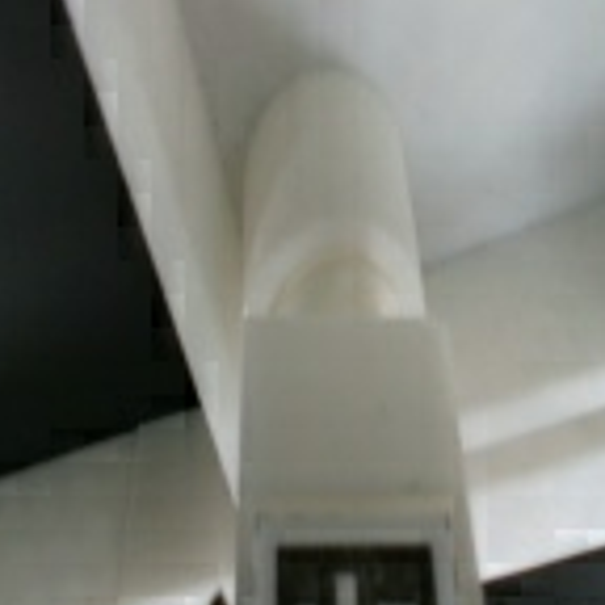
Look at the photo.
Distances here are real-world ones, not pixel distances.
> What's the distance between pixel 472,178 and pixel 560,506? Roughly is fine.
4 cm
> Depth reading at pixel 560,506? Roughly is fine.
14 cm
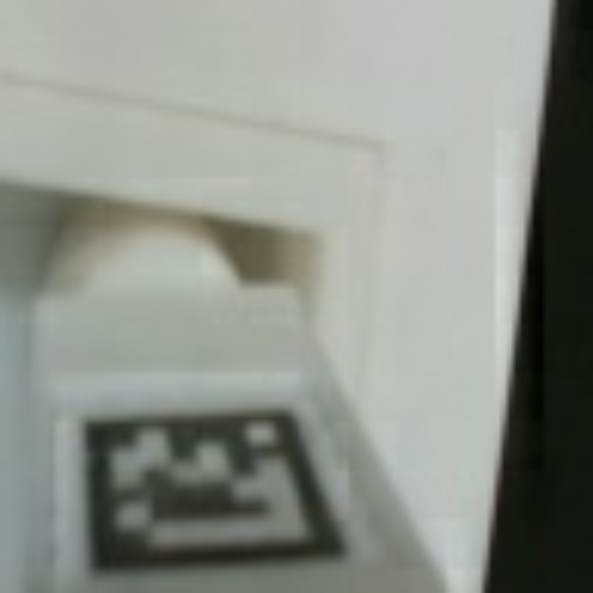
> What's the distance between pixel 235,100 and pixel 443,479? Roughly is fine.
4 cm
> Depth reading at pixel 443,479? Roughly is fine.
13 cm
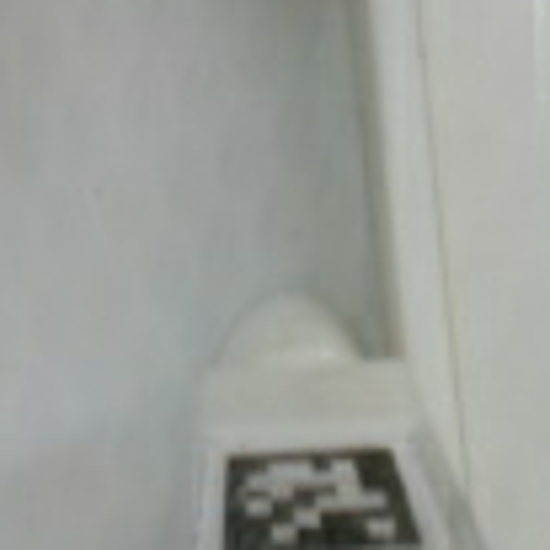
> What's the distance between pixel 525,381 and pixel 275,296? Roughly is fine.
5 cm
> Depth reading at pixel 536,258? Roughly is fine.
13 cm
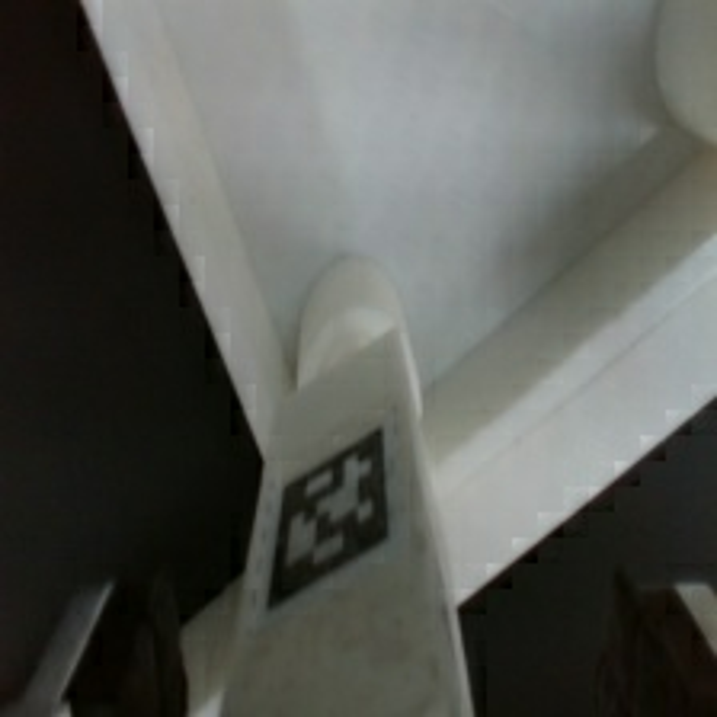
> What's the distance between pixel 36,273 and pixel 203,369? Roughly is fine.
5 cm
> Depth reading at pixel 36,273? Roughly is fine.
15 cm
